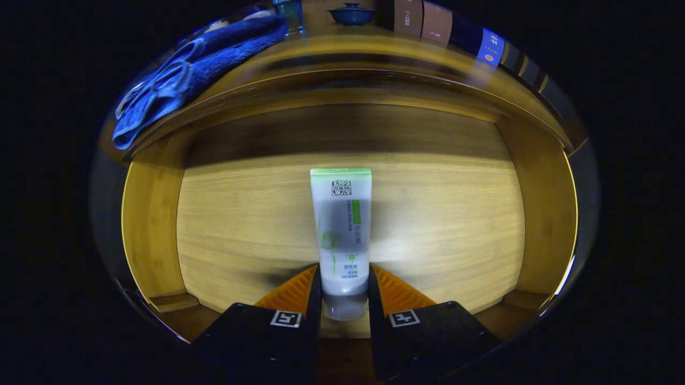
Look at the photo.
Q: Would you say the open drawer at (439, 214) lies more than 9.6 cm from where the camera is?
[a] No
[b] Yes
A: [b] Yes
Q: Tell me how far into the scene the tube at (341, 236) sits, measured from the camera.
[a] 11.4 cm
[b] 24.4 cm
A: [a] 11.4 cm
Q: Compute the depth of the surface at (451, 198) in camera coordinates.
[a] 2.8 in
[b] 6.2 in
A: [b] 6.2 in
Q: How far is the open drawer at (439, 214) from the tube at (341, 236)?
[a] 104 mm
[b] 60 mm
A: [a] 104 mm
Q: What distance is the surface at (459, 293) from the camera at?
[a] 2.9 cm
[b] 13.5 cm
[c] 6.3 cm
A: [b] 13.5 cm
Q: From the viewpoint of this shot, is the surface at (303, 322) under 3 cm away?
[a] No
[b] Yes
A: [a] No
